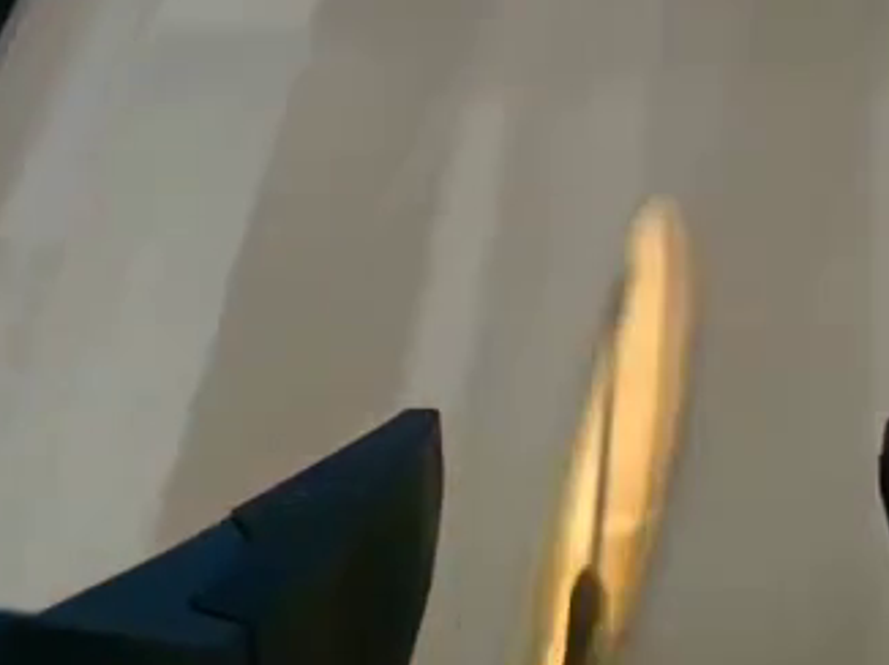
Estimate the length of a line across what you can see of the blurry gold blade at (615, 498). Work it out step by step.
Actual span ≈ 1.9 cm
Endpoints: (565, 485), (663, 511)
Span in the image = √((663 − 565)² + (511 − 485)²) = 101 px
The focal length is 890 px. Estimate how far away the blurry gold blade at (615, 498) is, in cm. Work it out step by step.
Distance = focal length × actual span / span in the image = 890 × 1.9 / 101 = 16.7 cm
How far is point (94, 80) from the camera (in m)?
0.24
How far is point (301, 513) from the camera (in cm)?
7.7
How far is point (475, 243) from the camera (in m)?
0.20
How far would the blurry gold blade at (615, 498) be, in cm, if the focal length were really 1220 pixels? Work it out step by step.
Distance = focal length × actual span / span in the image = 1220 × 1.9 / 101 = 23.0 cm
